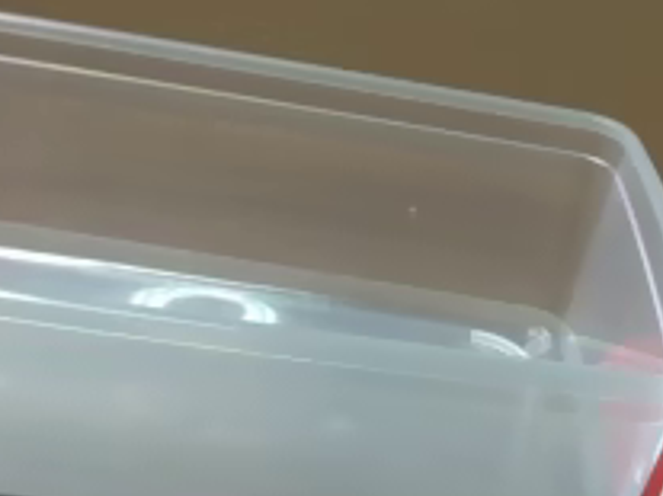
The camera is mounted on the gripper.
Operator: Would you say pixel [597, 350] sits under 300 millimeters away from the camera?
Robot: no
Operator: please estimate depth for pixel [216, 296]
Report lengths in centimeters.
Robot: 44 centimeters
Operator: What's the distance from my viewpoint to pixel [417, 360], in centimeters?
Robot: 25 centimeters
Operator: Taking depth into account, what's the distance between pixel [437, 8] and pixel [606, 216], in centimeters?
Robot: 24 centimeters
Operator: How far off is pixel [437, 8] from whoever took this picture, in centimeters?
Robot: 58 centimeters
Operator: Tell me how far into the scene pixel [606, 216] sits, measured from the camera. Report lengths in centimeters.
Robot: 38 centimeters
